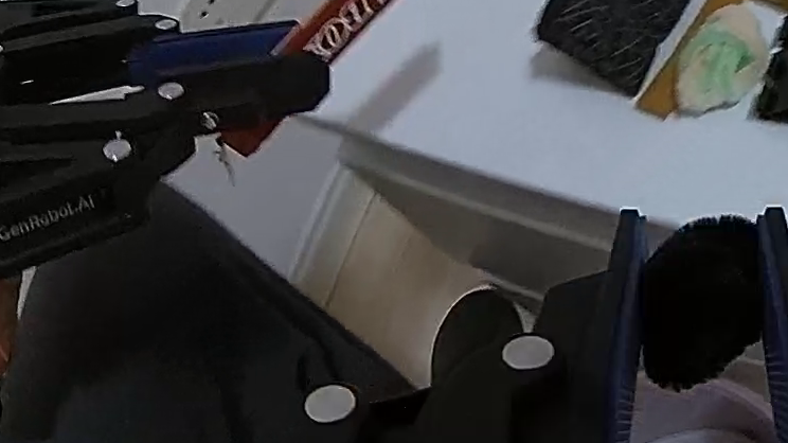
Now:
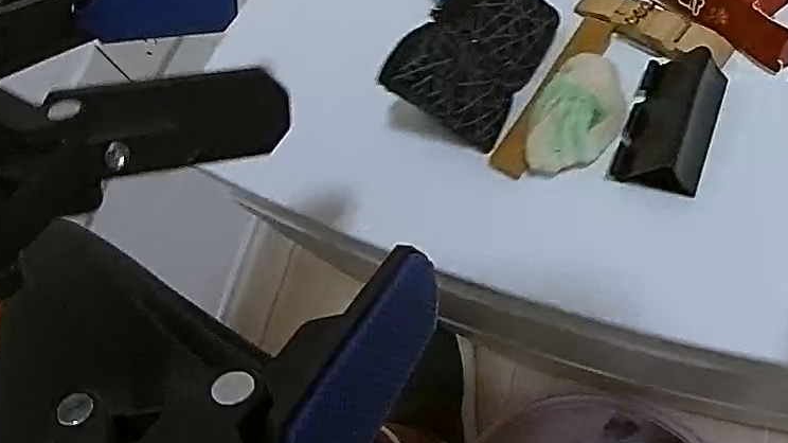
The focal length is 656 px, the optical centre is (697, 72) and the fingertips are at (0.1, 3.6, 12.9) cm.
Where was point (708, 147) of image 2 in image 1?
out of view
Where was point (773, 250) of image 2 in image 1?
out of view
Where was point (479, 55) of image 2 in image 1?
[632, 5]
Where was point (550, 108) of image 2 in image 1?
[699, 53]
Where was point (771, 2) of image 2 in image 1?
out of view
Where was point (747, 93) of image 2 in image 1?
out of view
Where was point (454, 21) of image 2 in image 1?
out of view
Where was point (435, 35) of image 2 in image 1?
out of view
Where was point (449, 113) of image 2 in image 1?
[604, 57]
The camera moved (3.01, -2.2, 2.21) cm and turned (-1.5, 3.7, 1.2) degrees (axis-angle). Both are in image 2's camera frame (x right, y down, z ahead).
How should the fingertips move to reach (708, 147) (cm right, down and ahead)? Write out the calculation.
In image 1: out of view, so can't triangulate
Estimated depth: about 19.2 cm
Right of the camera = (x - centre x) * depth / focal length = (708 - 697) * 19.2 / 656 = 0.3 cm
Down from the camera = (y - centre y) * depth / focal length = (147 - 72) * 19.2 / 656 = 2.2 cm
From the fingertips = (right, down, depth) - fingertips = (0.3, 2.2, 19.2) - (0.1, 3.6, 12.9) = (0.2, -1.4, 6.3) cm
Would the fingertips close on that exact spot? no
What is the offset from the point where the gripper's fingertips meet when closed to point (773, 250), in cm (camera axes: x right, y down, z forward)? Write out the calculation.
In image 1: out of view, so can't triangulate
Estimated depth: about 17.2 cm
Right of the camera: about 2.1 cm
Down from the camera: about 4.8 cm
From the fingertips = (right, down, depth) - fingertips = (2.1, 4.8, 17.2) - (0.1, 3.6, 12.9) = (2.0, 1.2, 4.3) cm
Would the fingertips close on that exact spot? no
